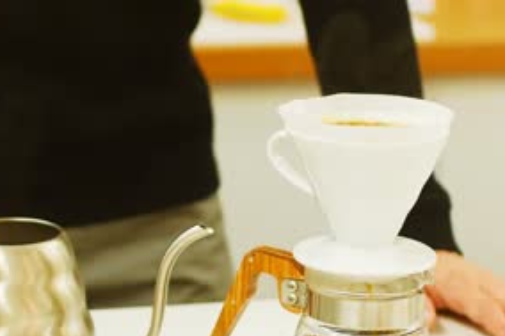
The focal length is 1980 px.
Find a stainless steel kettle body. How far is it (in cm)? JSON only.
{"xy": [20, 320], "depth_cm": 145.4}
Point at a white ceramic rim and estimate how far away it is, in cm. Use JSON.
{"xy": [365, 260], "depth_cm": 139.6}
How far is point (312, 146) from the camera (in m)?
1.366
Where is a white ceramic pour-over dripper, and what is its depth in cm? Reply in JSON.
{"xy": [361, 160], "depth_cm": 135.3}
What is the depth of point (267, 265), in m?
1.466
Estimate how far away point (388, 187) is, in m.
1.370
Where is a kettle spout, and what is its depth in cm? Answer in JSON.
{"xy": [160, 297], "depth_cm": 148.8}
